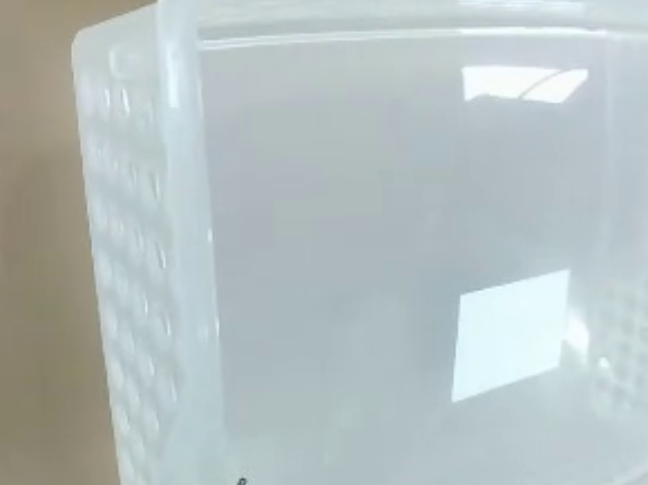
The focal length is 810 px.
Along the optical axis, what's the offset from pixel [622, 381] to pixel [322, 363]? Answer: Looks like -3 in.
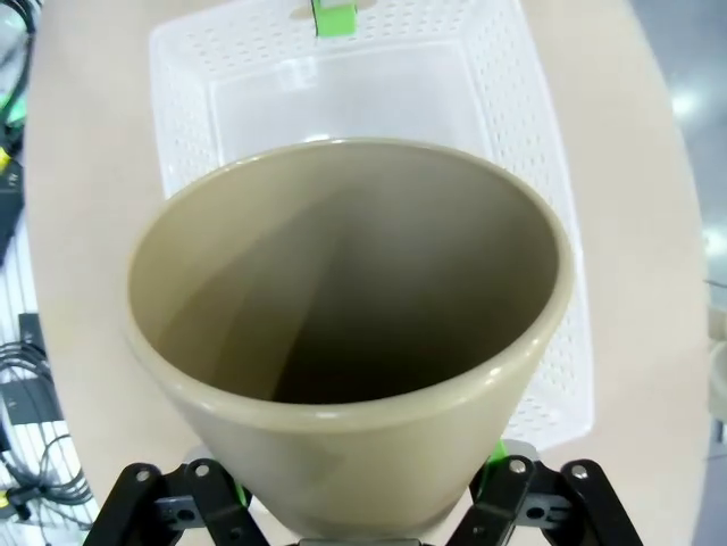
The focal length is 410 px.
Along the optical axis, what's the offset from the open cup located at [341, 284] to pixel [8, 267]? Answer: Looks like 10 in.
